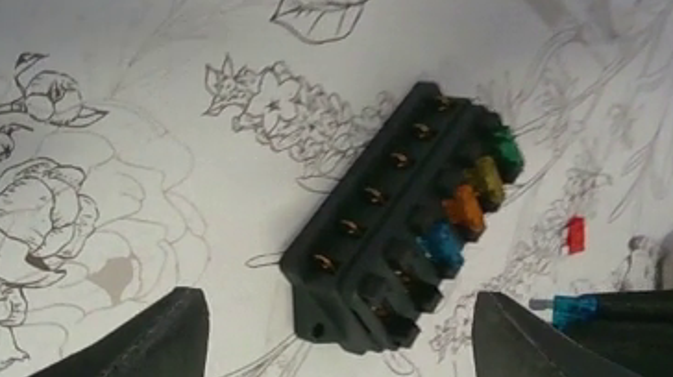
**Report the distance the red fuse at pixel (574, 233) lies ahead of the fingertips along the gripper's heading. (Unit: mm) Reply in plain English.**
The axial distance from the jaws to the red fuse at pixel (574, 233) is 155 millimetres.

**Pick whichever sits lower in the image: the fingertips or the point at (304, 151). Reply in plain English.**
The fingertips are lower in the image.

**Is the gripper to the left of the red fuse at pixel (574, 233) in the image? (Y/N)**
Y

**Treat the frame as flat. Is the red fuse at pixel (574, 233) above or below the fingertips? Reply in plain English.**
The red fuse at pixel (574, 233) appears above the fingertips in the frame.

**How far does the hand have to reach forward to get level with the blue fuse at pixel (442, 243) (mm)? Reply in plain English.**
The fingertips would come level with the blue fuse at pixel (442, 243) after a forward move of 67 millimetres.

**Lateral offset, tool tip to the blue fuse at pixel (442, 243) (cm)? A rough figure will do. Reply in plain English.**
Taken left-right from the claw, the blue fuse at pixel (442, 243) is located 4 centimetres to the right.

